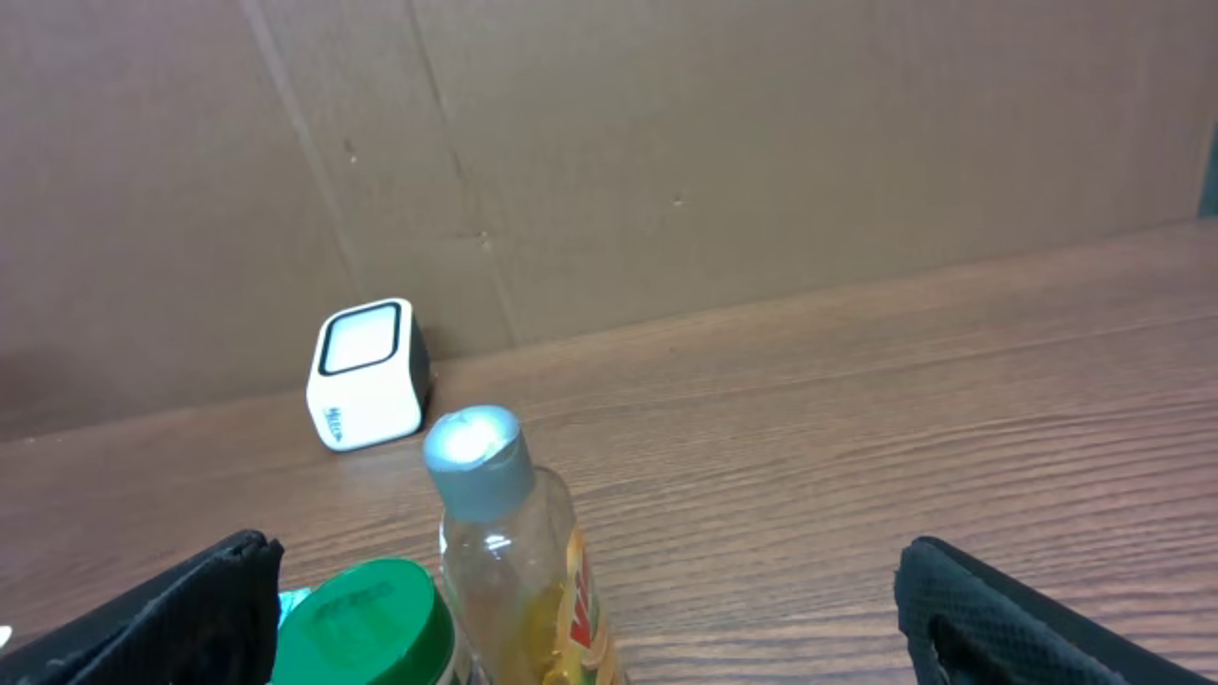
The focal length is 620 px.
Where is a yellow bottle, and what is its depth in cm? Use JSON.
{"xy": [514, 558], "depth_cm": 19.3}
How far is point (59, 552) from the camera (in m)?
0.49
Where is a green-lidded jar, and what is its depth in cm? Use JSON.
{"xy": [370, 634], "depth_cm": 23.3}
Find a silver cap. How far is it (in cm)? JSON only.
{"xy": [476, 450], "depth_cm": 18.4}
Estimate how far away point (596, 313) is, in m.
0.64
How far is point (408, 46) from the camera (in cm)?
54.1
